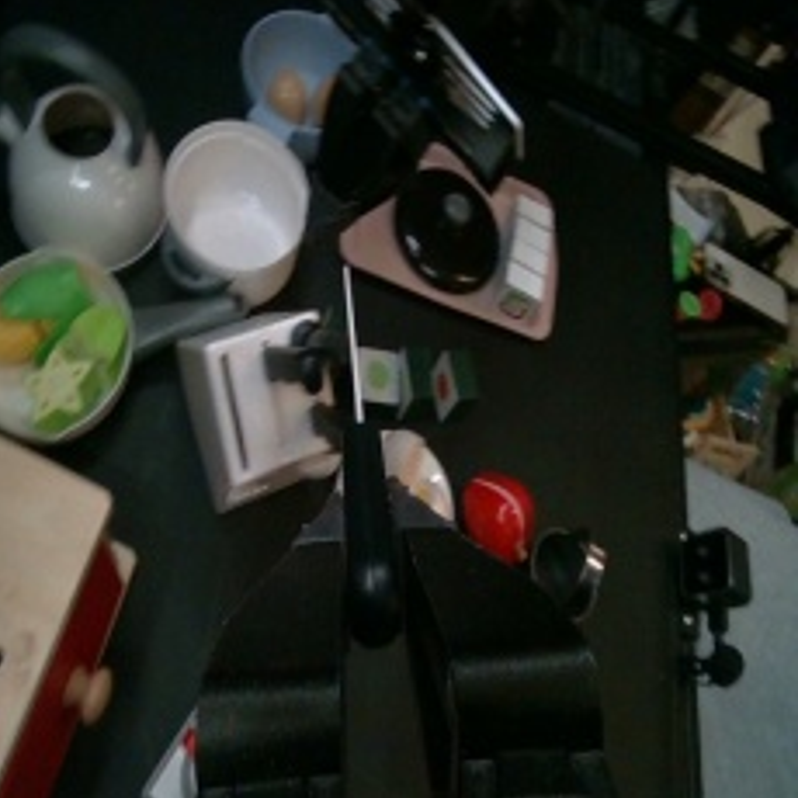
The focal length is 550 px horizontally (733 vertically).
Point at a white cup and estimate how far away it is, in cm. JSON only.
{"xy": [230, 202], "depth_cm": 47.6}
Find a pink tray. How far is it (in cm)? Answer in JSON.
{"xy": [542, 317], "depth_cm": 51.5}
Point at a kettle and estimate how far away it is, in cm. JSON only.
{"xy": [78, 161], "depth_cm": 39.5}
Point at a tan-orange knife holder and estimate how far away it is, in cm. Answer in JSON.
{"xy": [1, 595], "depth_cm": 25.7}
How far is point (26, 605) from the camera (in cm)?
25.8
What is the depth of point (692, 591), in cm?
45.5
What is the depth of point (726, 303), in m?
0.756
